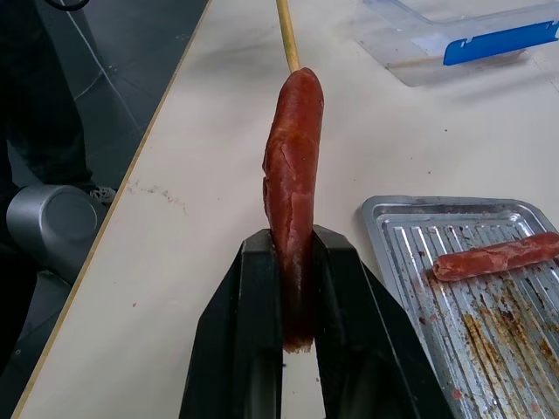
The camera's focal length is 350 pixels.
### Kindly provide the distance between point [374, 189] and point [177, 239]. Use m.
0.149

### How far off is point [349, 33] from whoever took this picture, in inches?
16.6

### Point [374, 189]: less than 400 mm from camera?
Yep

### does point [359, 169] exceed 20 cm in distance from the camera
Yep

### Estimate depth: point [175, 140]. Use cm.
28.3

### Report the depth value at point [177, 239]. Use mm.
229

